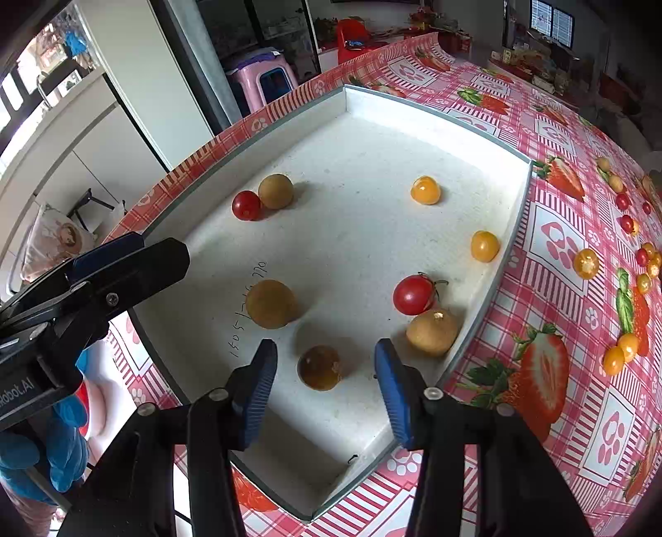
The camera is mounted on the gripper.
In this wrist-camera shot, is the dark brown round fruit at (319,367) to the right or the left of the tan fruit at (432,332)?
Left.
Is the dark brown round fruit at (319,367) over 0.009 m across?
Yes.
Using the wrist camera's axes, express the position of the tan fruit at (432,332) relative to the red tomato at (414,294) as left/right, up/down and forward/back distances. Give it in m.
0.005 m right, 0.018 m down and 0.013 m back.
